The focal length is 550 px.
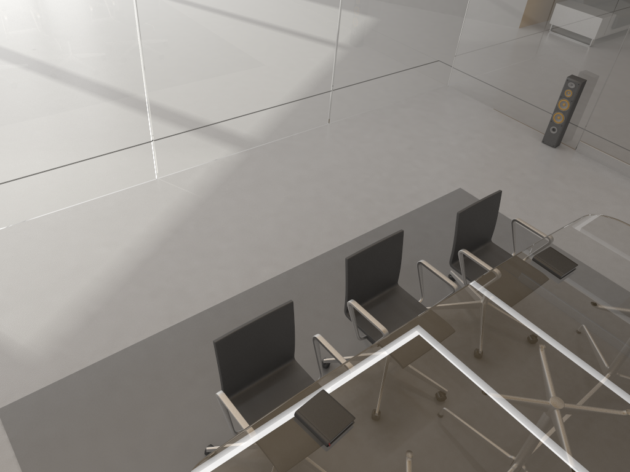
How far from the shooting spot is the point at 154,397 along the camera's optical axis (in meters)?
2.99

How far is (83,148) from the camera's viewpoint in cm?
401

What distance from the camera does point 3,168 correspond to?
3.72m

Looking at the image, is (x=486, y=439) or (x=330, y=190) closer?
(x=486, y=439)

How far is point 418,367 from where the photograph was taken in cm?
240

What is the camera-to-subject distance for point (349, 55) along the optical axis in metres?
5.21

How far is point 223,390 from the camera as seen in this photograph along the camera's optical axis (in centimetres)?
248

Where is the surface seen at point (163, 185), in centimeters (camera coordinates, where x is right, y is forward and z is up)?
(-125, 452, 42)

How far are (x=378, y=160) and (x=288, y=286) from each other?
1.90 meters

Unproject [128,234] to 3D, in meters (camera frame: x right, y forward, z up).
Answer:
(-1.37, 4.02, 0.01)

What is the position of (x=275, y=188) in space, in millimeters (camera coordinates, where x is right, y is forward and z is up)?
(-331, 4616, 403)

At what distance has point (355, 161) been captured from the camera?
199 inches

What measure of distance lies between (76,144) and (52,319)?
1336 mm

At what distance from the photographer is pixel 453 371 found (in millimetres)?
2397

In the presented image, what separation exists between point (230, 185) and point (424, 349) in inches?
103

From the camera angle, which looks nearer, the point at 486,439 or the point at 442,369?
the point at 486,439

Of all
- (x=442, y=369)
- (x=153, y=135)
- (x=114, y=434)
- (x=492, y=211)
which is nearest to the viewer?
(x=442, y=369)

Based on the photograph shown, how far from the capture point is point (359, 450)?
208 cm

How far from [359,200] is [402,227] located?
466 mm

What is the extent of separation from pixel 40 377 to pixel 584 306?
2.94m

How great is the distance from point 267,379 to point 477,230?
1.63 meters

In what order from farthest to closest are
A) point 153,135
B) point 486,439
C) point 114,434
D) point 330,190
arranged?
1. point 330,190
2. point 153,135
3. point 114,434
4. point 486,439
